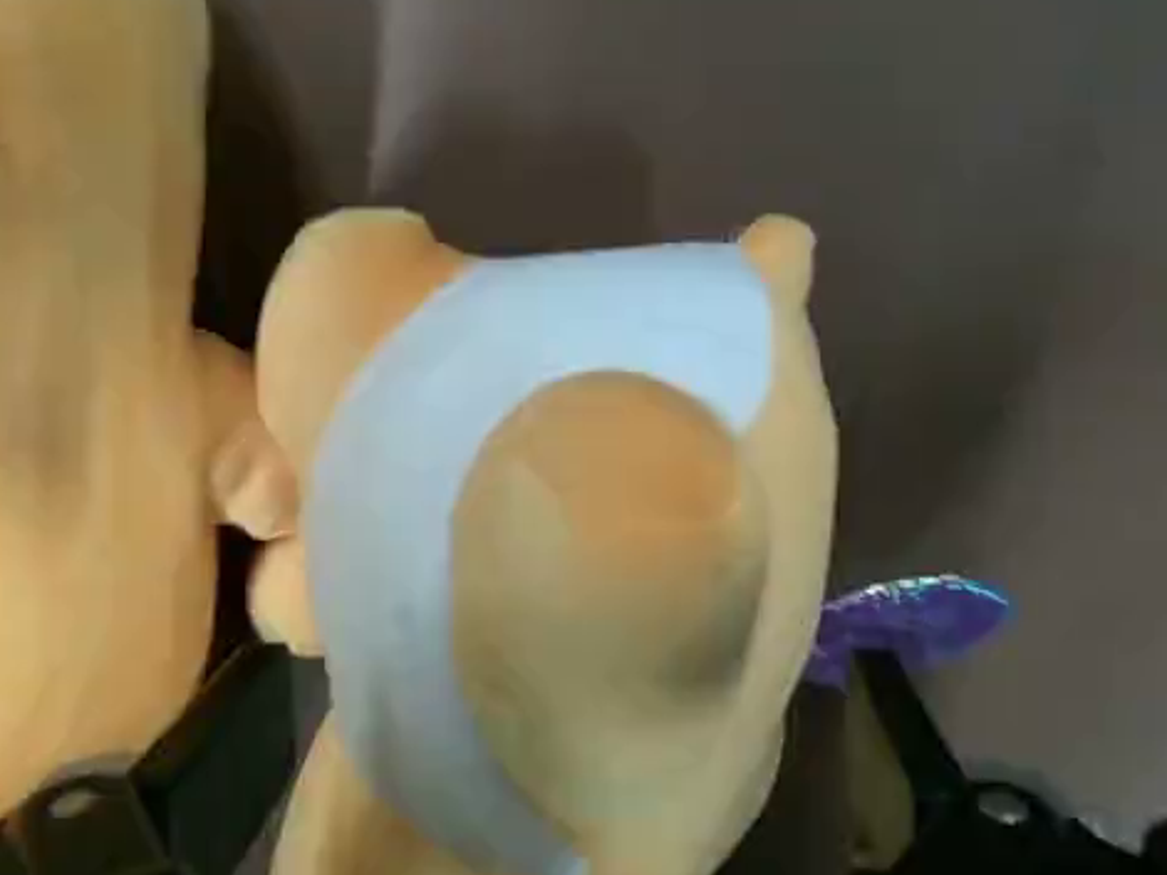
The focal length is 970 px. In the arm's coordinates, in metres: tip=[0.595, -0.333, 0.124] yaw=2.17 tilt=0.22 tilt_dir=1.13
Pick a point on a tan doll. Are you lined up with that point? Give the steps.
Tan doll: at (40, 439)
Spot straight below the gripper: (575, 667)
Error right in the image ≈ -0.095 m
Error up in the image ≈ 0.028 m
Image right, in the arm's axes = (cos(yaw), sin(yaw)) = (cos(2.17), sin(2.17)) = (-0.564, 0.826)
Image up, in the arm's axes = (-sin(yaw), cos(yaw)) = (-0.826, -0.564)
Move = error right × image right + error up × image up = -0.095 × (-0.564, 0.826) + 0.028 × (-0.826, -0.564) = (0.030, -0.094) m
Goal = tip + move = (0.595, -0.333) + (0.030, -0.094) = (0.625, -0.427) m
Length of the move = √(0.030² + (-0.094)²) = 0.099 m
Lined up (within 0.02 m)? 0.099 ≥ 0.02, so no
